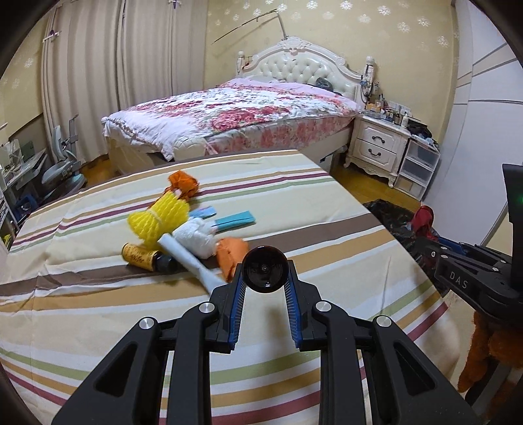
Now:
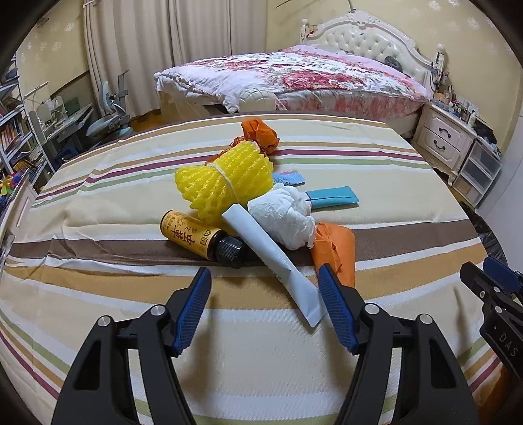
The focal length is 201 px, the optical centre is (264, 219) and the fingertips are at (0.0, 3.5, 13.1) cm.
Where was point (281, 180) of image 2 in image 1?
[199, 214]
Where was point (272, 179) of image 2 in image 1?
[188, 215]
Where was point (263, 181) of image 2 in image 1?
[181, 217]
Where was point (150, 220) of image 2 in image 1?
[113, 253]
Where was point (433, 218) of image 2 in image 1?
[326, 220]
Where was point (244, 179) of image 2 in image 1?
[168, 217]
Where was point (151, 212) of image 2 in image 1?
[113, 247]
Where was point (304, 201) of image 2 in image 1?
[208, 226]
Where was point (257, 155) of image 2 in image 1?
[175, 201]
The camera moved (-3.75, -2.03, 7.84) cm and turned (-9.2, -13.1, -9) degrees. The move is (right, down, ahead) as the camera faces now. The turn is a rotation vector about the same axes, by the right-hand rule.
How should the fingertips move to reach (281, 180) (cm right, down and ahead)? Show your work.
Match in image 1: (199, 214)
Lens distortion: too large to triangulate
Depth by eye: about 19.0 cm
Right of the camera = (x - centre x) * depth / focal length = (281 - 264) * 19.0 / 201 = 1.6 cm
Down from the camera = (y - centre y) * depth / focal length = (180 - 219) * 19.0 / 201 = -3.7 cm
From the fingertips = (right, down, depth) - fingertips = (1.6, -3.7, 19.0) - (0.0, 3.5, 13.1) = (1.6, -7.2, 5.9) cm
Would closing now pinch that exact spot? no
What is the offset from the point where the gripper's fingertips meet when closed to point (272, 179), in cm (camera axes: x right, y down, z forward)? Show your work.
Match in image 1: (188, 215)
Lens distortion: too large to triangulate
Depth by eye: about 14.7 cm
Right of the camera = (x - centre x) * depth / focal length = (272 - 264) * 14.7 / 201 = 0.6 cm
Down from the camera = (y - centre y) * depth / focal length = (179 - 219) * 14.7 / 201 = -2.9 cm
From the fingertips = (right, down, depth) - fingertips = (0.6, -2.9, 14.7) - (0.0, 3.5, 13.1) = (0.6, -6.4, 1.6) cm
Would closing now pinch that exact spot? no
